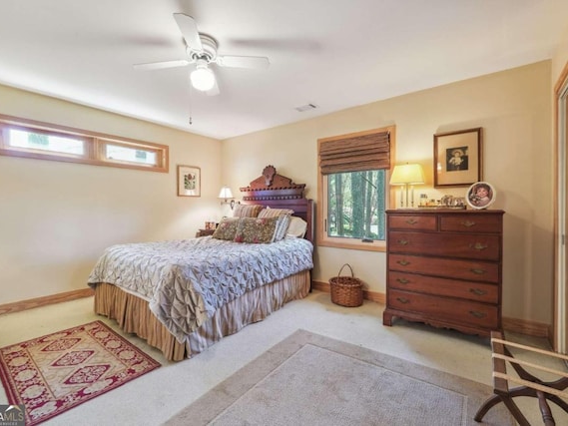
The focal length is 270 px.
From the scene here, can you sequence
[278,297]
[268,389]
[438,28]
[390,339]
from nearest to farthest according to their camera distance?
[268,389] < [438,28] < [390,339] < [278,297]

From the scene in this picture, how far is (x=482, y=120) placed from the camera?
2793mm

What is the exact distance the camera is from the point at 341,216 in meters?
3.88

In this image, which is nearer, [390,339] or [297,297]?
[390,339]

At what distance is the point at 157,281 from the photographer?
7.08 ft

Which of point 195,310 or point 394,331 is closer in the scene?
point 195,310

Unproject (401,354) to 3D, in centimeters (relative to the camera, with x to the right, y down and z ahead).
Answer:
(96, 115, 219)

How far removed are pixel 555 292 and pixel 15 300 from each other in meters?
5.44

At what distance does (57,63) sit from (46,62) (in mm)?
91

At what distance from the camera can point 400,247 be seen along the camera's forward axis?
269 centimetres

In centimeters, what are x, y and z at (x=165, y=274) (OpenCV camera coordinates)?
(-93, 48, 209)

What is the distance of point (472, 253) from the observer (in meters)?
2.34

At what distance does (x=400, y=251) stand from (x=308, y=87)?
2058mm

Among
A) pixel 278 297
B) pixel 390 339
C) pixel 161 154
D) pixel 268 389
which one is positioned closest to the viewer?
pixel 268 389

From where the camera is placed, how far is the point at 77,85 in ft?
9.73

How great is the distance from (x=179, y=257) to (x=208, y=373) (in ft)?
3.14

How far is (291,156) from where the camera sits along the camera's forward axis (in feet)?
14.1

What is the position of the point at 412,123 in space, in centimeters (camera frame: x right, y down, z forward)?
(153, -107, 320)

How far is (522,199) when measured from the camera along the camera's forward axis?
8.56 ft

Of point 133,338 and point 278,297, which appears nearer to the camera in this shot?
point 133,338

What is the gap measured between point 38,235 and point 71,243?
0.34m

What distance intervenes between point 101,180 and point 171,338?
273 centimetres

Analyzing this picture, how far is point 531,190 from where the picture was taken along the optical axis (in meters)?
2.57
